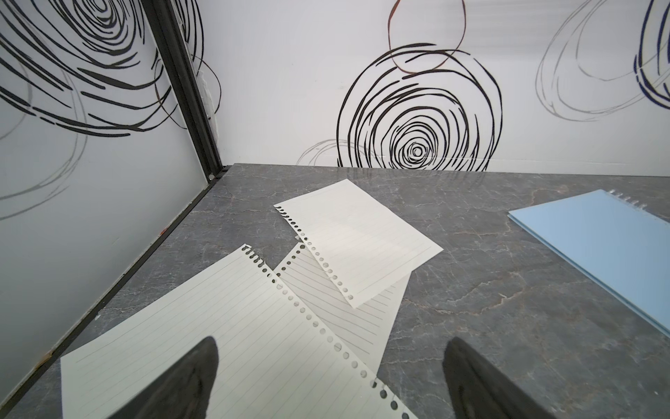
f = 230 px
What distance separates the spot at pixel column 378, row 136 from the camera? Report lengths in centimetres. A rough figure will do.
48 cm

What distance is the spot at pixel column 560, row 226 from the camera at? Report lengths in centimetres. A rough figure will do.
32 cm

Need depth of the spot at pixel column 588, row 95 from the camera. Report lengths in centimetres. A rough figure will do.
40 cm

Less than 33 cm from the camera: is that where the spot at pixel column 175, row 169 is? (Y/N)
N

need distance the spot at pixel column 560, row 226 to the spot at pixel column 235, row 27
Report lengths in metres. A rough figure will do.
0.58 m

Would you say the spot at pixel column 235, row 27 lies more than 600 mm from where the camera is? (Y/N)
N

